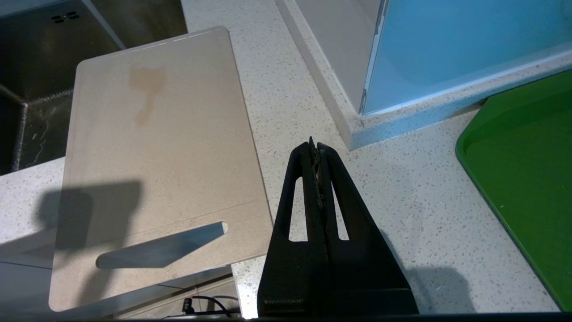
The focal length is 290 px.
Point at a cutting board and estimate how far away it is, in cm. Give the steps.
Position in the image: (151, 156)
Opposite edges: (62, 187), (253, 141)
Size in the image = √((253 − 62)² + (187 − 141)²) = 196 px
Physical size ≈ 25.7 cm
Distance = focal length × physical size ÷ size in the image = 290 × 25.7 ÷ 196 = 38.0 cm
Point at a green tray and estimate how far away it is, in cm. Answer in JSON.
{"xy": [527, 179], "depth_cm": 31.4}
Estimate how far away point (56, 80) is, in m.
0.715
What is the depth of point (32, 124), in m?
0.710
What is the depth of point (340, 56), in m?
0.316
